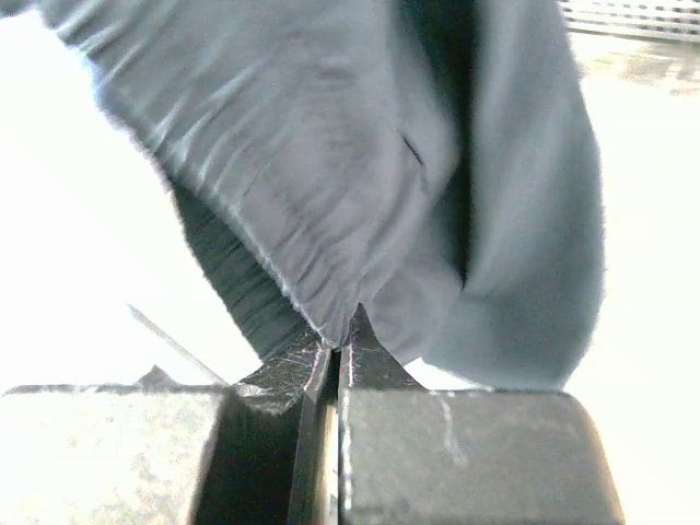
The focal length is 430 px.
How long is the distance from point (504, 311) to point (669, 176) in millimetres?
186

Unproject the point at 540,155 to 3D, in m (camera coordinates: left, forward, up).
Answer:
(-0.078, 0.183, 0.045)

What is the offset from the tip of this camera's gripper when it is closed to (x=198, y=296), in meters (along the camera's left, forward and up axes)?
(0.171, 0.324, -0.022)

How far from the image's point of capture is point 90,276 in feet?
1.89

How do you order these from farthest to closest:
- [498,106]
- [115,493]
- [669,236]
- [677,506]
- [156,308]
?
[156,308] → [669,236] → [677,506] → [498,106] → [115,493]

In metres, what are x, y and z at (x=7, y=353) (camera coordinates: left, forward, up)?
(0.438, 0.530, -0.117)

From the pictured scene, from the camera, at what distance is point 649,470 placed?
0.25 m

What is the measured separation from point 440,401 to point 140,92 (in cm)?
11.1

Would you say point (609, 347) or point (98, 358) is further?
point (98, 358)

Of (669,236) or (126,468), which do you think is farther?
(669,236)

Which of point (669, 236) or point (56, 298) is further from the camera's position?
point (56, 298)

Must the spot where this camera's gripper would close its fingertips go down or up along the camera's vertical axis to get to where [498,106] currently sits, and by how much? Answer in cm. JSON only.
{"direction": "up", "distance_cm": 8.0}

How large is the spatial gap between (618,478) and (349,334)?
0.24m

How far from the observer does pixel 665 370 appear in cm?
26.2

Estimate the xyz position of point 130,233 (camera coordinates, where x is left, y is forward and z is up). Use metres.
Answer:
(0.306, 0.574, 0.036)

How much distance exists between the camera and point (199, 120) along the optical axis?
112 mm

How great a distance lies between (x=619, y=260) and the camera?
29.3 centimetres

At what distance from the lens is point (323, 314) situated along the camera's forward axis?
12.0 cm

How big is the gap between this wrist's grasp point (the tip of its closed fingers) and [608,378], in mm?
216

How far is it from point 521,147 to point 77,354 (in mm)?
582

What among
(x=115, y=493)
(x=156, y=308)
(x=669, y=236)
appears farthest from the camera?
(x=156, y=308)

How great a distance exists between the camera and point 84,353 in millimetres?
533

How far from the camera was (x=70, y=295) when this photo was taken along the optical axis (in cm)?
56.8

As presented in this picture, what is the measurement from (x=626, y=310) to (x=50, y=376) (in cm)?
64.7

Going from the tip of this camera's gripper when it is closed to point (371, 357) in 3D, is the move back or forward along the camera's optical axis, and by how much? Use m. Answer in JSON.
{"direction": "back", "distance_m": 0.055}

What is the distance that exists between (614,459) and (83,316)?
59.9 centimetres

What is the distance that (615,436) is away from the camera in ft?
0.86
